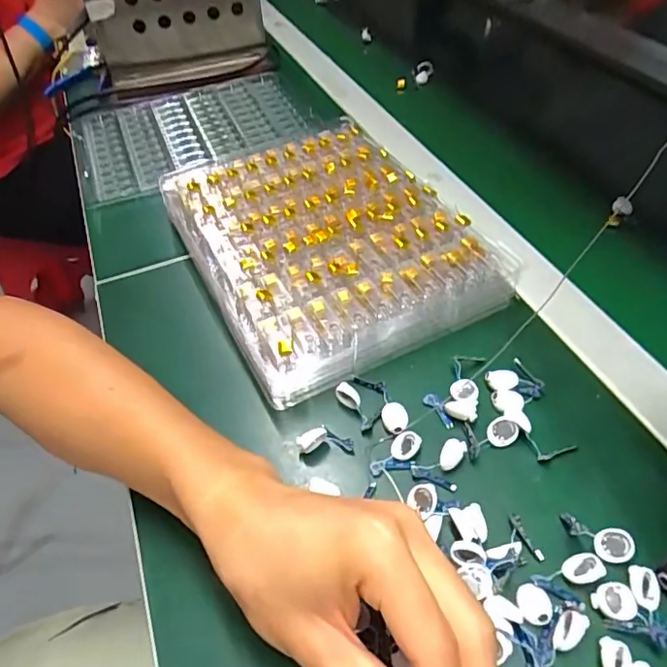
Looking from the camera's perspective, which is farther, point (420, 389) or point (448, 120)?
point (448, 120)

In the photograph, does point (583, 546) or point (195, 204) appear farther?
point (195, 204)

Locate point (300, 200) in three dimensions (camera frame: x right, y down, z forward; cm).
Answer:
(-2.7, -10.8, 44.3)

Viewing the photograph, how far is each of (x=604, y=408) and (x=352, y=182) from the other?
0.844 ft

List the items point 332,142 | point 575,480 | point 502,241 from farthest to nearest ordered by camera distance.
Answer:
point 332,142
point 502,241
point 575,480

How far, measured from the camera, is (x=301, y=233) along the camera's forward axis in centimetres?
41.5

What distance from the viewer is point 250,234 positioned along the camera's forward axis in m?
0.43

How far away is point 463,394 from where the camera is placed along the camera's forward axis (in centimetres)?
34.3

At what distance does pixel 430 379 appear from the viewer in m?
0.36

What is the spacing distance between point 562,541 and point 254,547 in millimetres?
160

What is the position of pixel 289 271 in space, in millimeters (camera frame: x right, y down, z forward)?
(-32, -44, 393)

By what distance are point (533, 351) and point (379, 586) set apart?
0.683 ft

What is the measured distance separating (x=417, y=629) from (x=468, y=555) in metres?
0.09

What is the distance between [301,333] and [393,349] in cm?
6.2

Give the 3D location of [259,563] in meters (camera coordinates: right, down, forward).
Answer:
(-0.032, 0.099, 0.235)

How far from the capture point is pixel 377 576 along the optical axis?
0.20 metres

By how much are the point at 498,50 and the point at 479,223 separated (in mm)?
766

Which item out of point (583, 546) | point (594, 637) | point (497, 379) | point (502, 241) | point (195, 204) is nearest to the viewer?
point (594, 637)

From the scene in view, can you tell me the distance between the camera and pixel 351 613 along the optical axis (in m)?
0.22

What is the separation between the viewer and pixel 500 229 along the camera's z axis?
0.41 m

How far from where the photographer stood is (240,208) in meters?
0.46

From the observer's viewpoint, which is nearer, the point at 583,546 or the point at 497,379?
the point at 583,546

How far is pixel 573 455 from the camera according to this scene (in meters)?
0.32
